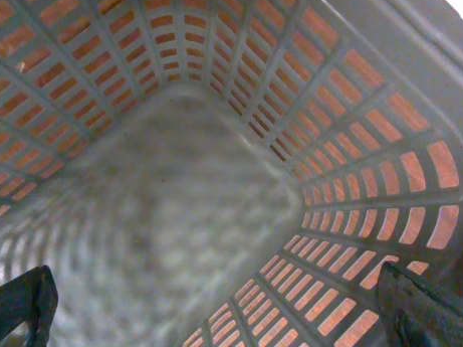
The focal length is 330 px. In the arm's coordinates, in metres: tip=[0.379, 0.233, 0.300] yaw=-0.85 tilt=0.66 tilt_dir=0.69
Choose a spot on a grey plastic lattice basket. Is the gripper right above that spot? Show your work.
Grey plastic lattice basket: at (377, 104)
Spot straight below the gripper: (210, 246)
Offset right in the picture ≈ 0.097 m
Offset up in the picture ≈ 0.091 m
Picture right, in the arm's axes = (cos(yaw), sin(yaw)) = (cos(-0.85), sin(-0.85)) = (0.660, -0.751)
Picture up, in the arm's axes = (-sin(yaw), cos(yaw)) = (0.751, 0.660)
Move = offset right · picture right + offset up · picture up = 0.097 · (0.660, -0.751) + 0.091 · (0.751, 0.660) = (0.132, -0.013) m
Goal = tip + move = (0.379, 0.233) + (0.132, -0.013) = (0.511, 0.220) m
Length of the move = √(0.132² + (-0.013)²) = 0.133 m
Lined up (within 0.02 m)? 0.133 ≥ 0.02, so no
